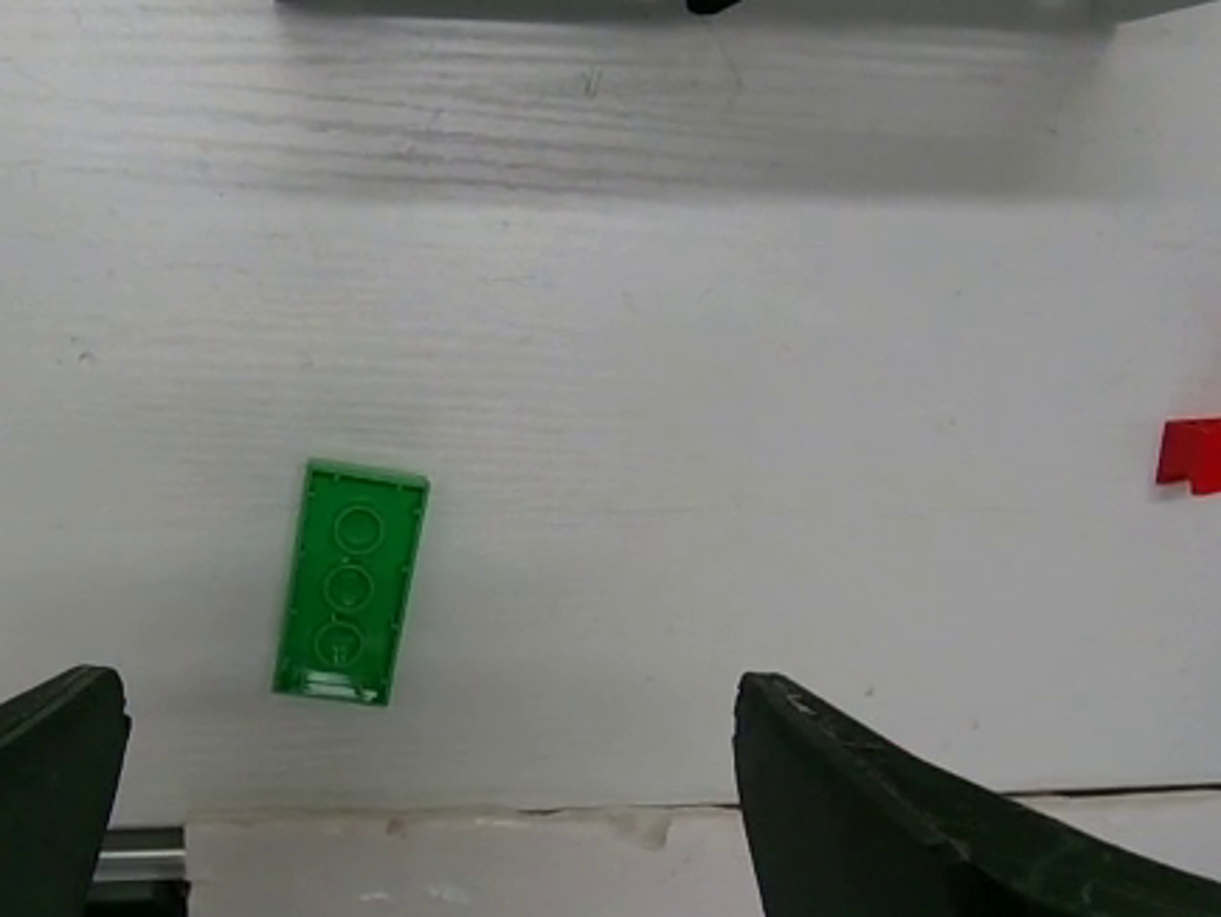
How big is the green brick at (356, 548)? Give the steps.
Physical span: about 6.5 cm
Endpoints: (332, 695), (370, 467)
Span in the image = sqrt((370 - 332)^2 + (695 - 467)^2) = 231 px
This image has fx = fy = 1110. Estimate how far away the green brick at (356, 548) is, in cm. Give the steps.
Distance from the camera = focal length * physical span / span in the image = 1110 * 6.5 / 231 = 31.2 cm
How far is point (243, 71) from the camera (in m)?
0.262
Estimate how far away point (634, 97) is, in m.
0.275
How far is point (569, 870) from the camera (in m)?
0.335
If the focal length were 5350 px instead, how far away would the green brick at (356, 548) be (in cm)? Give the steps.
Distance from the camera = focal length * physical span / span in the image = 5350 * 6.5 / 231 = 150.5 cm
